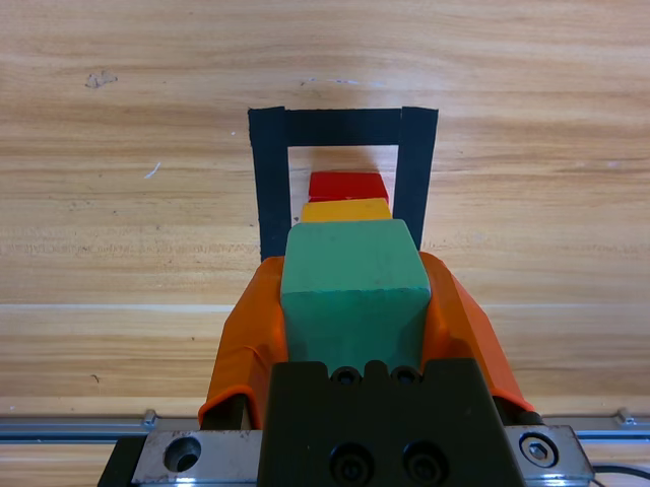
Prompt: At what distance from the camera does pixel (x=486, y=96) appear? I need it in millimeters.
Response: 212 mm

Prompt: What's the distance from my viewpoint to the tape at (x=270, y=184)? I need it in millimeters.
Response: 235 mm

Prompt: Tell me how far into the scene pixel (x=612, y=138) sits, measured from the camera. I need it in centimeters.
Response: 22.2 cm

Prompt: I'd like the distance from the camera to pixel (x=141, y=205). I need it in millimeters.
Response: 241 mm

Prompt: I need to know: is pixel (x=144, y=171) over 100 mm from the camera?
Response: yes

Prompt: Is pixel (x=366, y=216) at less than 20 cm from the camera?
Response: yes

